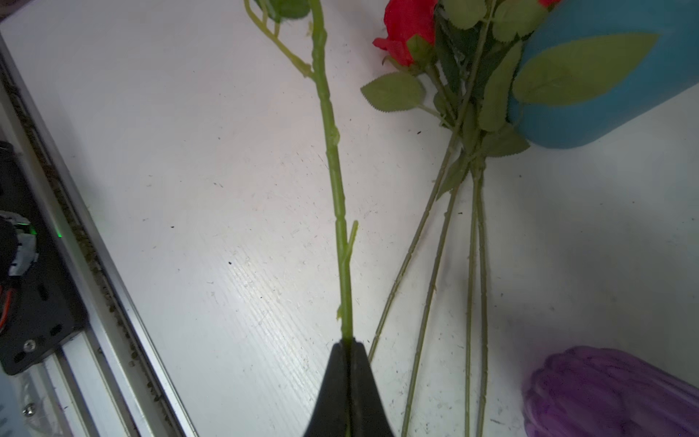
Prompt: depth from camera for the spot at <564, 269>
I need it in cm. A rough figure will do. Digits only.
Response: 21

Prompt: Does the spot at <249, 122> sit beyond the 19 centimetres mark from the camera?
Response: yes

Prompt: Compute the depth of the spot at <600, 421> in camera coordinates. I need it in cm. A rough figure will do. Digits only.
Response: 14

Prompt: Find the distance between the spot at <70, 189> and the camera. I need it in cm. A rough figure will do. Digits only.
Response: 25

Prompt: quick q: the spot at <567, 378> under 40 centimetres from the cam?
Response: yes

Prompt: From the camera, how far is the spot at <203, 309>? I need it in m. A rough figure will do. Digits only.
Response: 0.22

